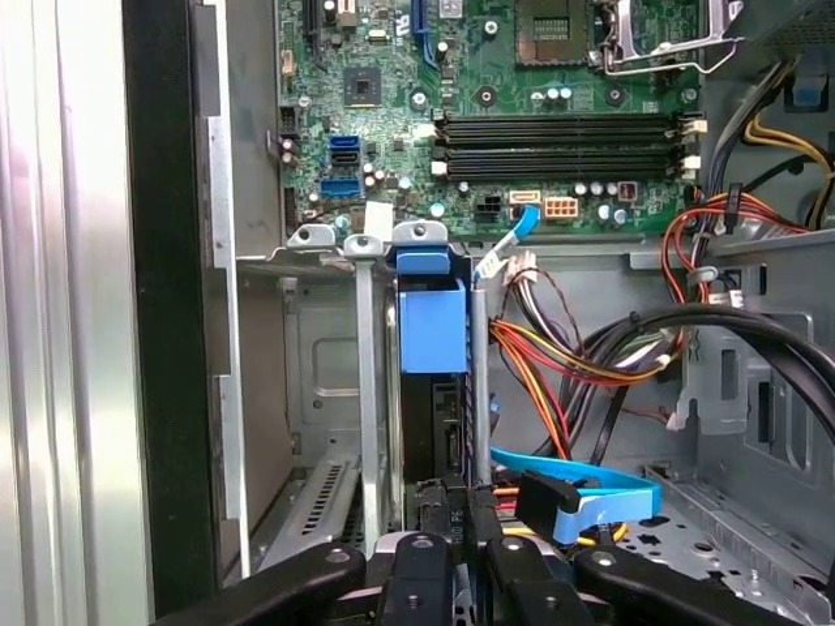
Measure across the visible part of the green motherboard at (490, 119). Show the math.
Actual span ≈ 21.6 cm
Edges: (282, 119), (663, 119)
Apparent span = 663 − 282 = 381 px
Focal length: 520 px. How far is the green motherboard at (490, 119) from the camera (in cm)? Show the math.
Depth = focal length × actual span / apparent span = 520 × 21.6 / 381 = 29.5 cm
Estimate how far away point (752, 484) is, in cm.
26.3
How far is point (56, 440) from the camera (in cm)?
32.2
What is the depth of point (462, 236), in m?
0.305
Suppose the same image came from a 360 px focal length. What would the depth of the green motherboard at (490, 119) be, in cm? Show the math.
Depth = focal length × actual span / apparent span = 360 × 21.6 / 381 = 20.4 cm
